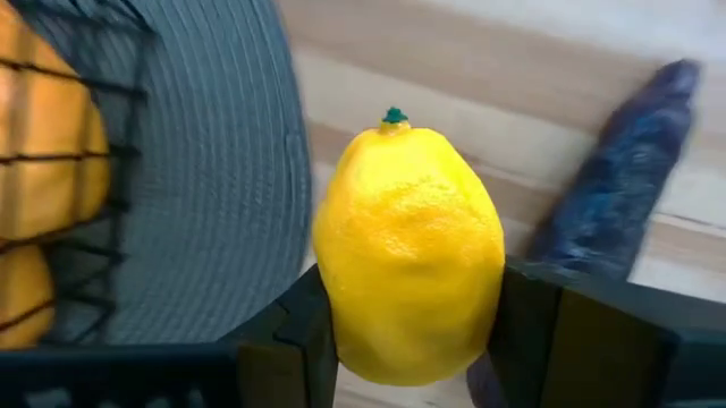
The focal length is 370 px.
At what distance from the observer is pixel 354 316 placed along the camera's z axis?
79 mm

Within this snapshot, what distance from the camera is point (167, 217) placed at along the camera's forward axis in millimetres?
169

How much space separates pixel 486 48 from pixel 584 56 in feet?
0.140

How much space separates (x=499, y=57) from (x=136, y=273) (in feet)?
0.637

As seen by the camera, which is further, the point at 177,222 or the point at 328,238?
the point at 177,222

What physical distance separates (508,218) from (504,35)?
80 mm

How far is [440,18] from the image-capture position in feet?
0.514

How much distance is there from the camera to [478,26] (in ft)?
0.514

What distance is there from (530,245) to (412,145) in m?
0.115

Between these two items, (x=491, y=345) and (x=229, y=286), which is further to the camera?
(x=229, y=286)

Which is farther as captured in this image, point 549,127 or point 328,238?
point 549,127

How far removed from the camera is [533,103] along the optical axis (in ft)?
0.525

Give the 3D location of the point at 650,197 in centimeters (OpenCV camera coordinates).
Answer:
(10.7, -0.3, 13.8)

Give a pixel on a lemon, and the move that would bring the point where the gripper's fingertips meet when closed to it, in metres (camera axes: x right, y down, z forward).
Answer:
(410, 255), offset (-0.002, -0.008, -0.036)

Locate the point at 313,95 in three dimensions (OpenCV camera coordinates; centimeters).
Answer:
(-2.5, -4.8, 16.2)

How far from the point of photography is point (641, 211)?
0.137m

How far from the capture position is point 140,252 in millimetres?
172

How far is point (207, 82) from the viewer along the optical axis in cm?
16.1
